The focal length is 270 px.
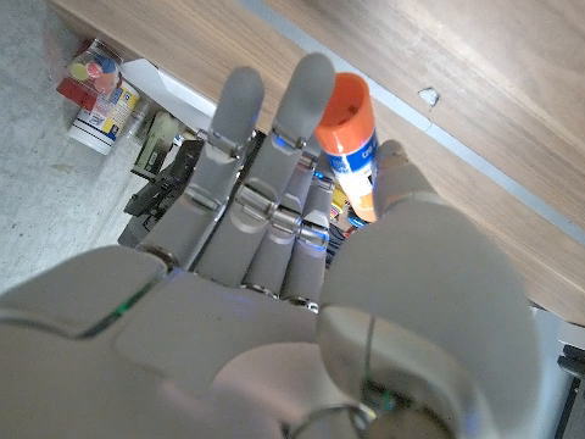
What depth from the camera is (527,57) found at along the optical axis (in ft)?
0.509

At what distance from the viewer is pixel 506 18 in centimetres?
14.4

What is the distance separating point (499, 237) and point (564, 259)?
7.7 centimetres

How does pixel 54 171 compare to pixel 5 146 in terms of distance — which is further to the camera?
pixel 54 171

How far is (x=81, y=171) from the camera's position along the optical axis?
0.996 metres

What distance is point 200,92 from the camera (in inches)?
18.35

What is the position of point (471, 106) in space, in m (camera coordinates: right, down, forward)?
(0.140, -0.081, 0.207)

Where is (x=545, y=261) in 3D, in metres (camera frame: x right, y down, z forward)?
(0.374, 0.058, 0.379)

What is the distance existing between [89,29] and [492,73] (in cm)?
79.7

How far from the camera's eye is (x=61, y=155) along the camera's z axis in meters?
0.869

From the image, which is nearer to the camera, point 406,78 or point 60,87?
point 406,78

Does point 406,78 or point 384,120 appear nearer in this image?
point 406,78

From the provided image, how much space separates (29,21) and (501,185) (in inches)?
35.76

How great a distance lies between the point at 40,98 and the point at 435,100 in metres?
0.910

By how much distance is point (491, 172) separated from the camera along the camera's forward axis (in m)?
0.264

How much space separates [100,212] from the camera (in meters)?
1.265

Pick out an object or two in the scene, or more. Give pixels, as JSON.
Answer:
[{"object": "glue stick", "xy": [350, 140]}]

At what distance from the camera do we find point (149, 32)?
1.208ft
